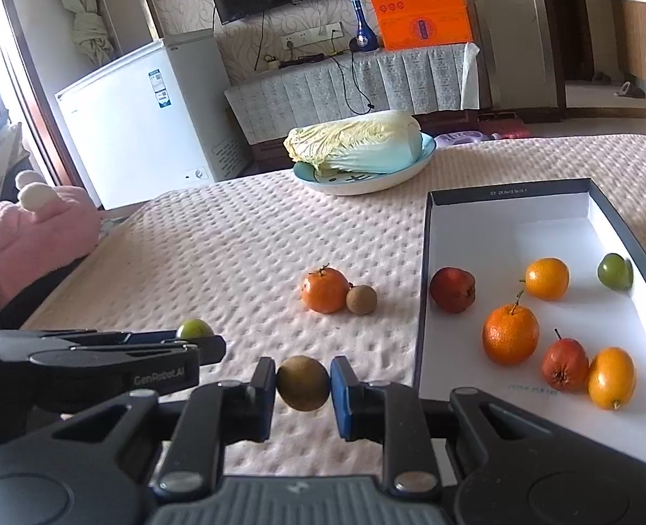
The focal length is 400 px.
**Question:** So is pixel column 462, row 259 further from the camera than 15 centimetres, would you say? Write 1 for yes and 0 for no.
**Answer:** 1

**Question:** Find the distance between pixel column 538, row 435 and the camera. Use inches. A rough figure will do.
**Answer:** About 3 inches

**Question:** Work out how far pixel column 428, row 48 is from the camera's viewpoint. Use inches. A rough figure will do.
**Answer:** About 59 inches

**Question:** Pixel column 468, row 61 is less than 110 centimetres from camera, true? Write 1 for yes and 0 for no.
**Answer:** 0

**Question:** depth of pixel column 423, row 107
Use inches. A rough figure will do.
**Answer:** About 66 inches

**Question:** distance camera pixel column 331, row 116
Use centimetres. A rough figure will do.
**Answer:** About 180 centimetres

